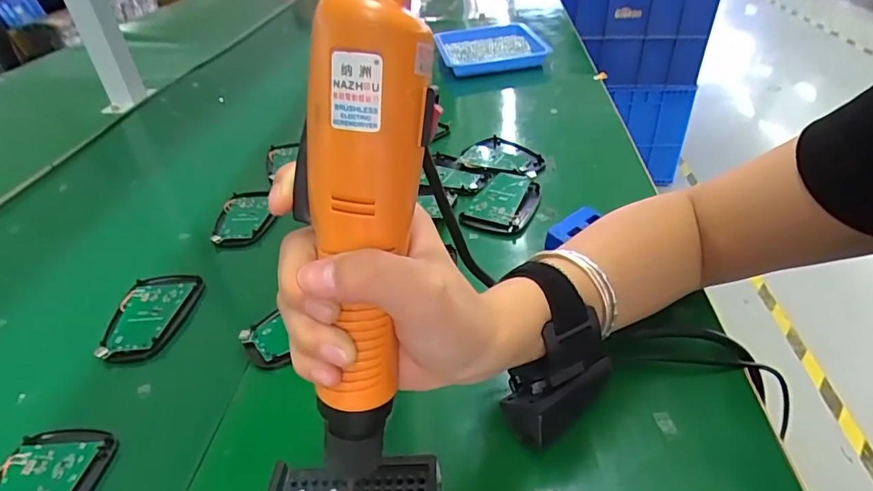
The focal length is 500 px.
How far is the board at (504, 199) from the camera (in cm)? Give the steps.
Edge pixels: (466, 203), (539, 203)
Physical size ~ 7.2 cm
Size in the image = 539 - 466 = 73 px
Distance = focal length * physical size / size in the image = 500 * 7.2 / 73 = 49.3 cm
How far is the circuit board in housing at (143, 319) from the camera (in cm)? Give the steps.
Edge pixels: (180, 274), (116, 363)
Physical size ~ 9.1 cm
Size in the image = sqrt((180 - 116)**2 + (363 - 274)**2) = 110 px
Distance = focal length * physical size / size in the image = 500 * 9.1 / 110 = 41.4 cm
